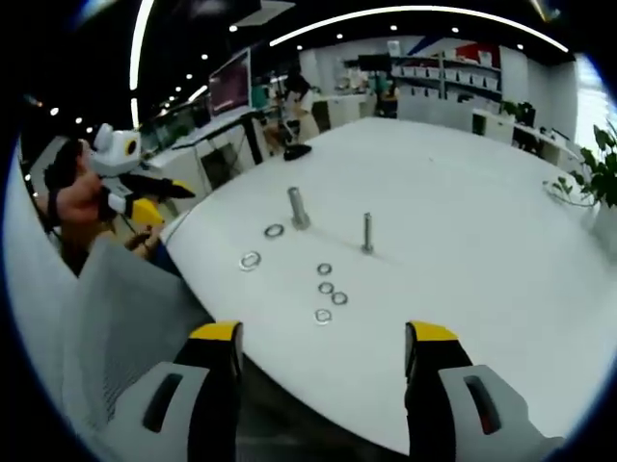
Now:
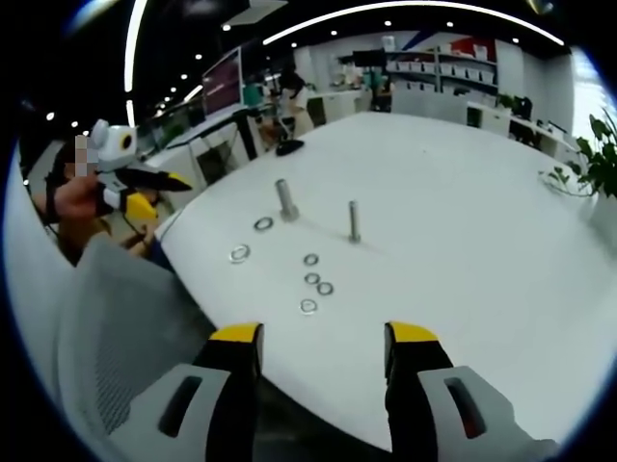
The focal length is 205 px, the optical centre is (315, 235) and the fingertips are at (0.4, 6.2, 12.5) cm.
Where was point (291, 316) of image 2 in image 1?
[306, 326]
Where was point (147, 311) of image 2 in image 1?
[154, 317]
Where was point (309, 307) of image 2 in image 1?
[324, 317]
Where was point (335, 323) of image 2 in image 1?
[350, 333]
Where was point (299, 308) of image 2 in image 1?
[314, 317]
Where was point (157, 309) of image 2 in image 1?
[164, 314]
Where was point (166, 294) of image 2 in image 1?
[173, 299]
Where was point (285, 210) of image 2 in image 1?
[297, 218]
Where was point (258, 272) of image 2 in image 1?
[270, 281]
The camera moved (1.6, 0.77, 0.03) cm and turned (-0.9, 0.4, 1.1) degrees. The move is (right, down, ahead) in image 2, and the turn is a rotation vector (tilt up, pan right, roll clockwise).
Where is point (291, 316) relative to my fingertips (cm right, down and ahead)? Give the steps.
In image 1: (306, 326)
Lens distortion: too large to triangulate
Depth by eye ~ 20.8 cm
Right of the camera ~ -2.5 cm
Down from the camera ~ 8.7 cm
Offset = (right, down, depth) - fingertips = (-2.5, 8.7, 20.8) - (0.4, 6.2, 12.5) = (-2.9, 2.5, 8.3) cm
Is that point where the fingertips would close? no
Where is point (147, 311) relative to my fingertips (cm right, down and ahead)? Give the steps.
In image 1: (154, 317)
Lens distortion: too large to triangulate
Depth by eye ~ 19.1 cm
Right of the camera ~ -22.6 cm
Down from the camera ~ 10.2 cm
Offset = (right, down, depth) - fingertips = (-22.6, 10.2, 19.1) - (0.4, 6.2, 12.5) = (-23.0, 4.0, 6.6) cm
Is that point where the fingertips would close? no
